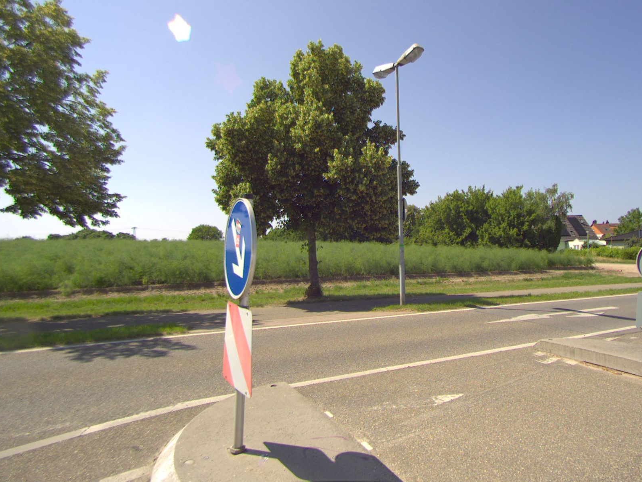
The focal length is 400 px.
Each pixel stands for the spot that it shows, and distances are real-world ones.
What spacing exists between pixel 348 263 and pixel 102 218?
12976mm

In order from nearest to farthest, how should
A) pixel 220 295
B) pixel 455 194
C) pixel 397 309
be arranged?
pixel 397 309 → pixel 220 295 → pixel 455 194

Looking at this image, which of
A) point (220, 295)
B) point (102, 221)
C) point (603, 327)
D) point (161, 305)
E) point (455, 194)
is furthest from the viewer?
point (455, 194)

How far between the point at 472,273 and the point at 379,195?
15.5 m

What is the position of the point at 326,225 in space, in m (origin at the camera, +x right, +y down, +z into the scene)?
(0.20, -0.45, 12.49)

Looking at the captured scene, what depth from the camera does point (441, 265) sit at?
78.8ft

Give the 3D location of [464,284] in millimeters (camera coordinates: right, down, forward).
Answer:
(6972, 2056, 18784)

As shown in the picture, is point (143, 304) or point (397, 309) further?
point (143, 304)

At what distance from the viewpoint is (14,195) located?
1157cm

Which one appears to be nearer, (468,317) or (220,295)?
(468,317)

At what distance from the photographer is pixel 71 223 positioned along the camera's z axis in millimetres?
11530

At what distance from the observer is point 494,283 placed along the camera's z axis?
19.7m

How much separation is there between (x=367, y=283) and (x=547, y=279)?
35.7 ft

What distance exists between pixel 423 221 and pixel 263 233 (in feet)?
228

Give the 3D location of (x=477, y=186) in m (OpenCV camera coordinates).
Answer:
(30.65, -10.28, 75.61)

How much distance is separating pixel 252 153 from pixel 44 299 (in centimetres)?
866

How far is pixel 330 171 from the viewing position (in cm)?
1109

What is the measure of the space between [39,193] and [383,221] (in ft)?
29.2

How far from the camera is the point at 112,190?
11029 mm

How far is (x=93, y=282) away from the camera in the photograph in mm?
16921

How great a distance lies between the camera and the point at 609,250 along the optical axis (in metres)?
50.8

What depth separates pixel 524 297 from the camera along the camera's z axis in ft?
35.6

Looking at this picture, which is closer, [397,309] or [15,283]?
[397,309]
